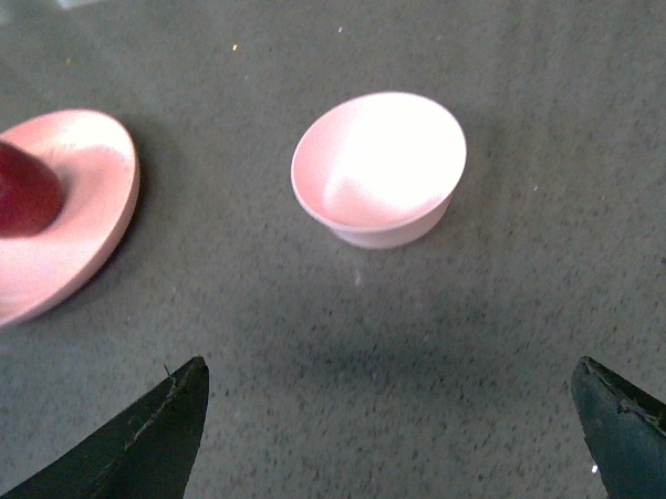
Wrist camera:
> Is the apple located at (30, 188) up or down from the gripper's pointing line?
Down
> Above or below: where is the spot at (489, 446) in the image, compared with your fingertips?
Below
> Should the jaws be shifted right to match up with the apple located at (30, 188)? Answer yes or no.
No
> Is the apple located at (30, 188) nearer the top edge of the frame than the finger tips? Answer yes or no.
Yes
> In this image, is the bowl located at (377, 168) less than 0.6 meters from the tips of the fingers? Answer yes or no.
Yes
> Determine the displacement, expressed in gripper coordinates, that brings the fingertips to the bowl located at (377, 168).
0.010 meters right / 0.035 meters down / 0.265 meters forward
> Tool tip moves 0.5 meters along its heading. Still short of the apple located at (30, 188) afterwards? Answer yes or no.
No
